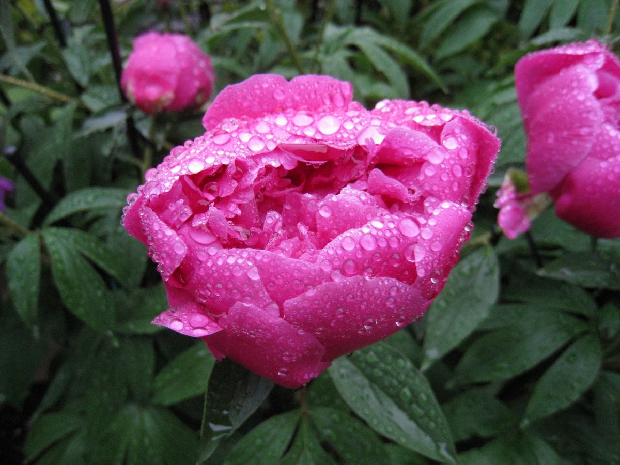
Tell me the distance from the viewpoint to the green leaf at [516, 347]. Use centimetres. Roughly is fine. 26
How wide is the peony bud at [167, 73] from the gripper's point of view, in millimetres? 43
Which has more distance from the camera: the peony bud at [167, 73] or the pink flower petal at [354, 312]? peony bud
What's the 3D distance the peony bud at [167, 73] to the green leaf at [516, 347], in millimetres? 200
